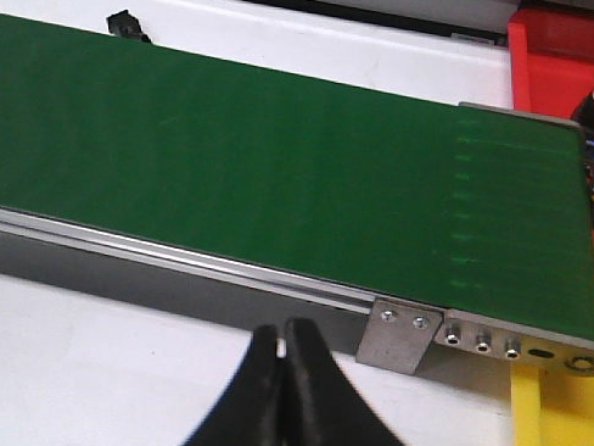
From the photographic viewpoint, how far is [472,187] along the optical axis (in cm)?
34.1

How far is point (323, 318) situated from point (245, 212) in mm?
73

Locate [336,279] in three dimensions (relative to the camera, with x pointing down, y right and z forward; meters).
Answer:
(0.028, 0.019, 0.297)

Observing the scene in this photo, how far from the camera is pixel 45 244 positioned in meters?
0.320

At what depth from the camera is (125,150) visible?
0.336m

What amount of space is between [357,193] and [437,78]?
0.727 feet

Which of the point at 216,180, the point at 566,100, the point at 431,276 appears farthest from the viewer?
the point at 566,100

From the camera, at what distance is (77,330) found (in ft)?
1.131

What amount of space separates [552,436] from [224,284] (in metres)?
0.192

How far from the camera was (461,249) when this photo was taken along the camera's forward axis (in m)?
0.314

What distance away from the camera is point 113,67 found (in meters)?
0.376

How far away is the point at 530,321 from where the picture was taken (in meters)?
0.291

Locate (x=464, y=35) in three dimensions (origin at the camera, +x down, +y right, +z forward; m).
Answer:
(-0.169, 0.151, 0.545)

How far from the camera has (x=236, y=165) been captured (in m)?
0.336

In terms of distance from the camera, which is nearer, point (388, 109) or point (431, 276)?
point (431, 276)

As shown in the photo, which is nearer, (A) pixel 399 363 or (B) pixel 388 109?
(A) pixel 399 363

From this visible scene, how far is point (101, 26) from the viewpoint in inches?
20.39

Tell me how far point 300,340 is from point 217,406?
0.078ft

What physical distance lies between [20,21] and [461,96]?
0.337 m

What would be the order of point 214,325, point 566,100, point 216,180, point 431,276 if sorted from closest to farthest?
point 431,276 → point 216,180 → point 214,325 → point 566,100

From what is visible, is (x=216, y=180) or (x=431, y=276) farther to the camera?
(x=216, y=180)

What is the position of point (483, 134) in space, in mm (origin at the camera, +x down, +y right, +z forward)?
(-54, 113, 367)

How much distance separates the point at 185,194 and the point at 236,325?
0.277 ft
